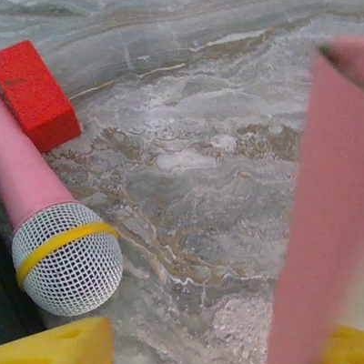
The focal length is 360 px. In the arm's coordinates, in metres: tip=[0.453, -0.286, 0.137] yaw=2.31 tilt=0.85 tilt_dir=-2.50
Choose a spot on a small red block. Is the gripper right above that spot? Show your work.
Small red block: pixel (34, 93)
Where the gripper would land: (172, 344)
Offset right in the image: about -0.087 m
Offset up in the image: about 0.135 m
Image right, in the arm's axes = (cos(yaw), sin(yaw)) = (cos(2.31), sin(2.31)) = (-0.674, 0.739)
Image up, in the arm's axes = (-sin(yaw), cos(yaw)) = (-0.739, -0.674)
Move = offset right * image right + offset up * image up = -0.087 * (-0.674, 0.739) + 0.135 * (-0.739, -0.674) = (-0.041, -0.155) m
New position = tip + move = (0.453, -0.286) + (-0.041, -0.155) = (0.412, -0.441) m
Distance to move = sqrt((-0.041)^2 + (-0.155)^2) = 0.160 m
Lined up (within 0.02 m)? 0.160 >= 0.02, so no
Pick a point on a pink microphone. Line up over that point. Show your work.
Pink microphone: pixel (34, 202)
Where the gripper would land: (172, 344)
Offset right in the image: about -0.072 m
Offset up in the image: about 0.063 m
Image right, in the arm's axes = (cos(yaw), sin(yaw)) = (cos(2.31), sin(2.31)) = (-0.674, 0.739)
Image up, in the arm's axes = (-sin(yaw), cos(yaw)) = (-0.739, -0.674)
Move = offset right * image right + offset up * image up = -0.072 * (-0.674, 0.739) + 0.063 * (-0.739, -0.674) = (0.002, -0.096) m
New position = tip + move = (0.453, -0.286) + (0.002, -0.096) = (0.455, -0.382) m
Distance to move = sqrt(0.002^2 + (-0.096)^2) = 0.096 m
Lined up before moving (within 0.02 m)? 0.096 >= 0.02, so no
